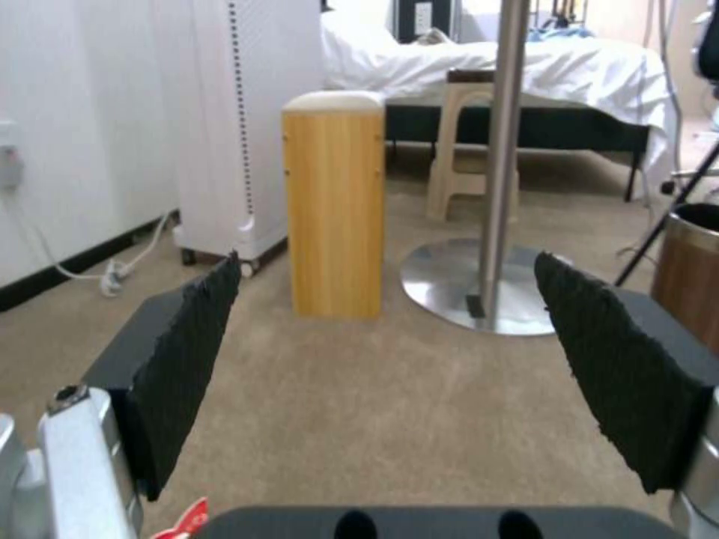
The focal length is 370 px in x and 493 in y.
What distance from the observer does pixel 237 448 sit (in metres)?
0.647

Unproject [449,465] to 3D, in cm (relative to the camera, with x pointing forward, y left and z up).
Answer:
(61.1, -14.9, -25.0)

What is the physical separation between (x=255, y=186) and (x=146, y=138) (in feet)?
2.134

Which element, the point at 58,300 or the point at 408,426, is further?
the point at 58,300

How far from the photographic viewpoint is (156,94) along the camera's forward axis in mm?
1473

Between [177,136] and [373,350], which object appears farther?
[177,136]

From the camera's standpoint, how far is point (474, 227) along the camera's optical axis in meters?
1.536

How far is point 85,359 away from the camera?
2.798 feet

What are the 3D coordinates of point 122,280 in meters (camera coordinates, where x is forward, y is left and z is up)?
(1.184, 0.788, -0.031)

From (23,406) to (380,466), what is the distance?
0.729 metres

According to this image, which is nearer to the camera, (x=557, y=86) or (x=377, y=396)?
(x=377, y=396)

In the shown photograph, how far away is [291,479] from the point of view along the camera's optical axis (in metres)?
0.594

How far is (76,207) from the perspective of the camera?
1204 mm

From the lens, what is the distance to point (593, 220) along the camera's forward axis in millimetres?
1589

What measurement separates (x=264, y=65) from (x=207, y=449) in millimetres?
849

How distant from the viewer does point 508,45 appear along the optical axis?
2.978 ft

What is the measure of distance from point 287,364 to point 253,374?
7.7 cm

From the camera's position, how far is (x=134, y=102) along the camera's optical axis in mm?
1375

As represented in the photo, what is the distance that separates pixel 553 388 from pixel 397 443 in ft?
1.146

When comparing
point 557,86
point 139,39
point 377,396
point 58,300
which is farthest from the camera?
point 557,86

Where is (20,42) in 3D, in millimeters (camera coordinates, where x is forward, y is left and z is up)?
(1023, 969, 480)

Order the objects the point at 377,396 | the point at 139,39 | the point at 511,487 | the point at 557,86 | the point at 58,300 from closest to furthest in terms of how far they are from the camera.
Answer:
the point at 511,487 < the point at 377,396 < the point at 58,300 < the point at 139,39 < the point at 557,86

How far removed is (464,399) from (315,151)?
0.535 metres
